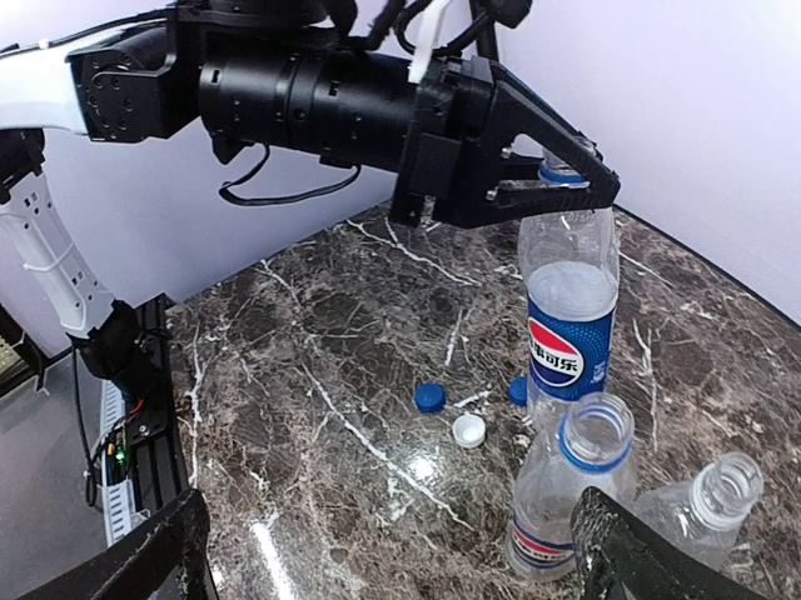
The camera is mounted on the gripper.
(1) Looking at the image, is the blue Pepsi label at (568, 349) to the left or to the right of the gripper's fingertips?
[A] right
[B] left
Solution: A
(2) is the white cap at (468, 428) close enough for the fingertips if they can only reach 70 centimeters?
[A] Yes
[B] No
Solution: A
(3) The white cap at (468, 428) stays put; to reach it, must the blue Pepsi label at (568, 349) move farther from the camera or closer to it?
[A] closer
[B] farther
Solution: B
